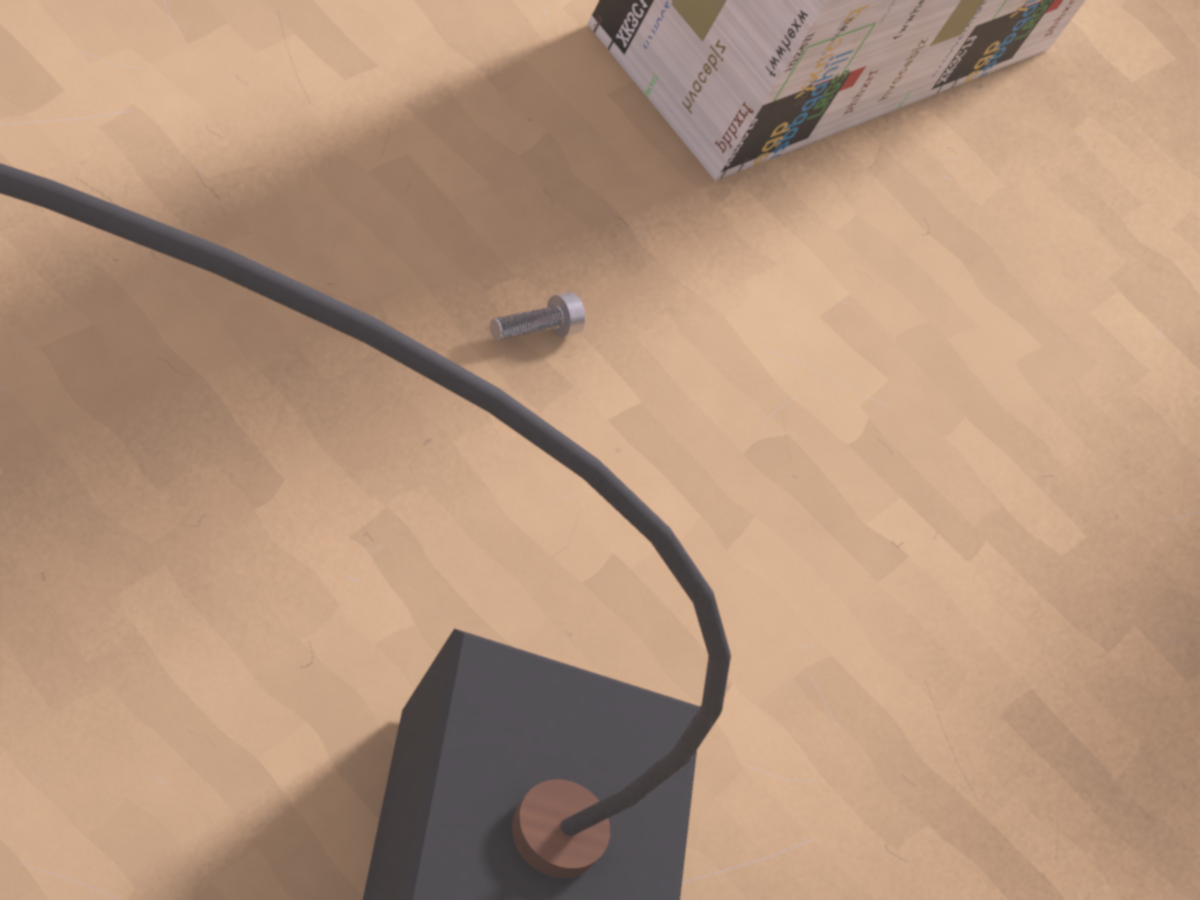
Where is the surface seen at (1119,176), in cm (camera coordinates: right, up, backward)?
(16.6, 8.7, -73.7)

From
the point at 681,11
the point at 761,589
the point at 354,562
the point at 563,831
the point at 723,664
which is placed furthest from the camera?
the point at 681,11

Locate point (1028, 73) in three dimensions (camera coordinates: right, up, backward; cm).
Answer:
(13.9, 12.2, -74.9)

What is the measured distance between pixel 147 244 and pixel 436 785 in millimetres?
190

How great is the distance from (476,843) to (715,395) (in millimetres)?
187

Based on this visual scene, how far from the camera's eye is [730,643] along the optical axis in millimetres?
576

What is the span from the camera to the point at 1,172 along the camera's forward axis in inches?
12.04

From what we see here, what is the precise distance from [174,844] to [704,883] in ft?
0.41

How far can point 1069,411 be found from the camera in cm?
66.8

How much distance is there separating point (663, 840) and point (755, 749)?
0.08 meters

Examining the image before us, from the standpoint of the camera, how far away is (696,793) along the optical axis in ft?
1.80

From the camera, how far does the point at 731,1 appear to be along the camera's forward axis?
0.64 m

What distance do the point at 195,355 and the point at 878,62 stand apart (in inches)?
8.93

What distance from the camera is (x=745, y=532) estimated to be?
598 mm

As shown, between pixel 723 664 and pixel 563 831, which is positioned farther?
pixel 563 831

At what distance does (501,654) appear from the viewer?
498 mm

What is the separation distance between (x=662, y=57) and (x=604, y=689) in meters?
0.23

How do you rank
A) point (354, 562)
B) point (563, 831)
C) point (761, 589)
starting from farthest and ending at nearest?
point (761, 589) → point (354, 562) → point (563, 831)

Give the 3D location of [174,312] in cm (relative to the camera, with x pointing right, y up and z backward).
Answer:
(-10.5, 3.4, -57.0)

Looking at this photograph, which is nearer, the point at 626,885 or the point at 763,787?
the point at 626,885

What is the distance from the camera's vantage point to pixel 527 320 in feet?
1.97

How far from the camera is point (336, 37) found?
643 millimetres

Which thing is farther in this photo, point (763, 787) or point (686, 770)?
point (763, 787)
